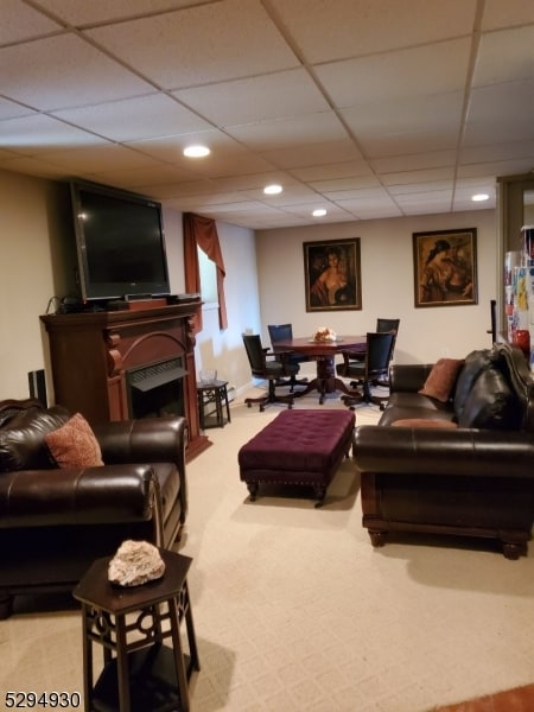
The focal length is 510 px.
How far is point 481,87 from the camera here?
2365mm

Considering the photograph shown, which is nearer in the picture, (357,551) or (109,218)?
(357,551)

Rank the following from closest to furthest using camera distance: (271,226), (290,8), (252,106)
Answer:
1. (290,8)
2. (252,106)
3. (271,226)

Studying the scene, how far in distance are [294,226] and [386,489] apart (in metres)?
5.51

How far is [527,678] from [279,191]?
4007mm

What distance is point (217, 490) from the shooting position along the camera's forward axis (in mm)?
3801

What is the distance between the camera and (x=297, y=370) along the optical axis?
6.49 metres

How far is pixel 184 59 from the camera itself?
6.28 feet

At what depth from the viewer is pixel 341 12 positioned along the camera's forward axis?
164cm

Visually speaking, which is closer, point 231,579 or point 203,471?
point 231,579

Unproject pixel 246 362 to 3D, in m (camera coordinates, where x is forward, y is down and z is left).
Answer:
(7.43, 0.09, 0.30)

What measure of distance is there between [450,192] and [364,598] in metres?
4.36

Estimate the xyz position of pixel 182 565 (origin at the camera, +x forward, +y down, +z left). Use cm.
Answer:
(183, 75, 30)

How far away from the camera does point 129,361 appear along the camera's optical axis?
392 cm

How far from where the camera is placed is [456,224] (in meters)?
7.10

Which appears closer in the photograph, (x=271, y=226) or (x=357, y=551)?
(x=357, y=551)

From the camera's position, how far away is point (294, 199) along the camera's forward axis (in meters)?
5.24

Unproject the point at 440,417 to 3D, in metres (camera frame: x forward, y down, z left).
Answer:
(3.67, 0.44, -1.24)

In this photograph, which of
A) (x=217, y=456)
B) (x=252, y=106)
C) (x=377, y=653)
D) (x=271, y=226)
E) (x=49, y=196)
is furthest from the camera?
(x=271, y=226)

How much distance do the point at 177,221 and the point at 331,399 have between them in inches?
112

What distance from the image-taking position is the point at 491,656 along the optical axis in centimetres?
198

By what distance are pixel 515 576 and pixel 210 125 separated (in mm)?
2748

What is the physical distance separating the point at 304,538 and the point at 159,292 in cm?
263
